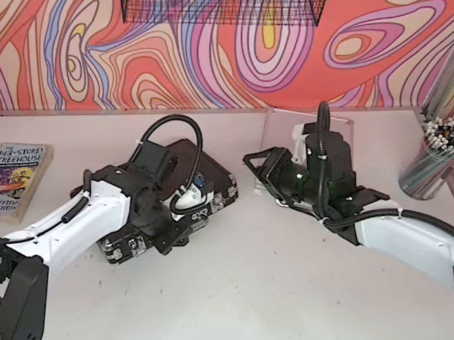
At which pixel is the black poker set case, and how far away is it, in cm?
(202, 184), 80.8 cm
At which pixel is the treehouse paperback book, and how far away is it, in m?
(12, 178), 1.054 m
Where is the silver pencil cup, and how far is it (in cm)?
(445, 140), 92.9 cm
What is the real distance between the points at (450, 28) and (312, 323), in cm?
73.6
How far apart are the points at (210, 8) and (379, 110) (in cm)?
54.3
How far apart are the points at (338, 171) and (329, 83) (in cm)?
55.9
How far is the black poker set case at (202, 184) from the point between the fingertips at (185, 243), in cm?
14.4
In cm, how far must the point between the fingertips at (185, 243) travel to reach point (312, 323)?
27.9
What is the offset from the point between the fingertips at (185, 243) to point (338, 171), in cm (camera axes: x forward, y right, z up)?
-18.6, 22.7, 14.1
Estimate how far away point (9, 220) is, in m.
0.990
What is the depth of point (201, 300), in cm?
91.2
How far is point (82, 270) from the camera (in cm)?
95.5
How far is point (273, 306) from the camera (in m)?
0.906
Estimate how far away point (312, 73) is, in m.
1.180
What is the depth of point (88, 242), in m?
0.578
